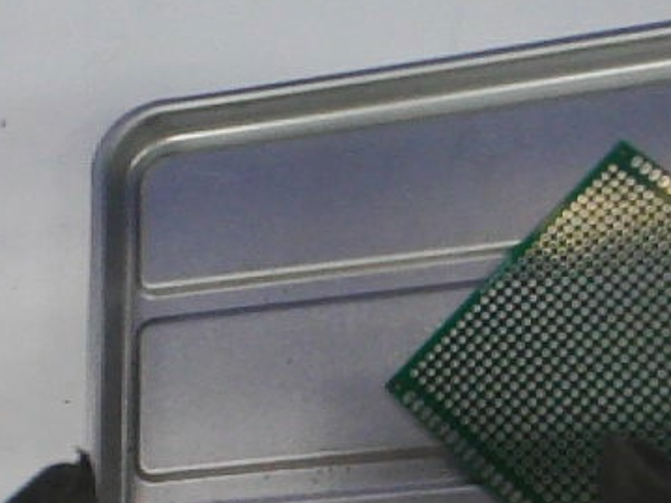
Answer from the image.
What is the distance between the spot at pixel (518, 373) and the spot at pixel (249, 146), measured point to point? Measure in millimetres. Roughly 88mm.
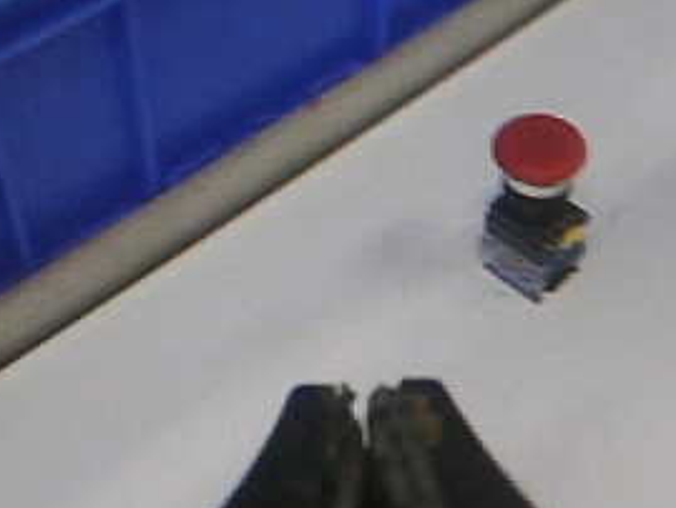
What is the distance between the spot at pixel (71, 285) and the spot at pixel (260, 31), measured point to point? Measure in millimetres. Roughly 135mm.
